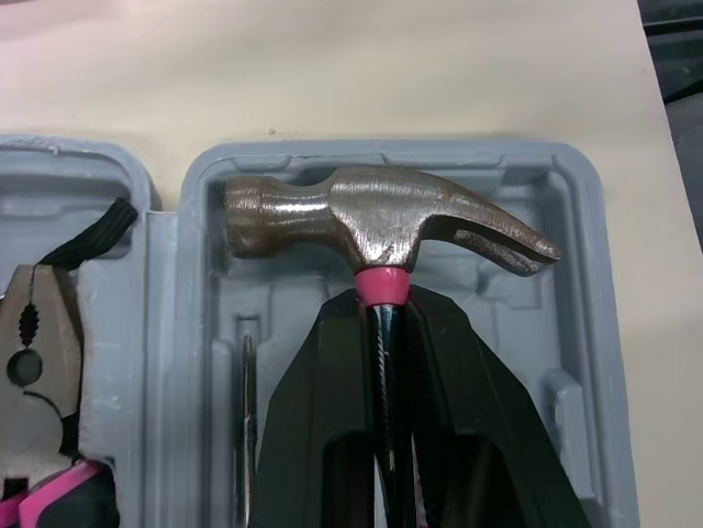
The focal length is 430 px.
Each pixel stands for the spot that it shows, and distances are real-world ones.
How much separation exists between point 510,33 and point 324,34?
0.060m

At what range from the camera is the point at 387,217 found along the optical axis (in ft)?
0.321

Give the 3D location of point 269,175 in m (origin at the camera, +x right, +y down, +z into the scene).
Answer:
(-0.023, -0.025, 0.120)

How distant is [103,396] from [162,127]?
0.261 ft

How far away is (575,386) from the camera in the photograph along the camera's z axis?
111 millimetres

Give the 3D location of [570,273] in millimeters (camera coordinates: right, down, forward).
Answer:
(60, 3, 117)

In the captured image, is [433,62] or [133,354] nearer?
[133,354]

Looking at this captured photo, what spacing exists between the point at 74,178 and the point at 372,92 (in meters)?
0.091

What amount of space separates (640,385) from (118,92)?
0.585ft

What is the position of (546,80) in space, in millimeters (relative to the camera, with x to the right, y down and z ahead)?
(61, -57, 133)

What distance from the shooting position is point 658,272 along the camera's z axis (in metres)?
0.123

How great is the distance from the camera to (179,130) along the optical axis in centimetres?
13.2

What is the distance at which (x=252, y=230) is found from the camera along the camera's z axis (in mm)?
102

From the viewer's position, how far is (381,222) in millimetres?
98

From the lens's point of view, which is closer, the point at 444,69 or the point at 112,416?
the point at 112,416

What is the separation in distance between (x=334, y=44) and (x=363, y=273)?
0.083 m

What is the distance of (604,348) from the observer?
0.111 m

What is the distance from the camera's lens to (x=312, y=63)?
0.447 ft

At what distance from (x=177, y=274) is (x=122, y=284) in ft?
0.052

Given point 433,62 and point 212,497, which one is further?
point 433,62

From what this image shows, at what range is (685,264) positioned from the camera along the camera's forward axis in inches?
4.81
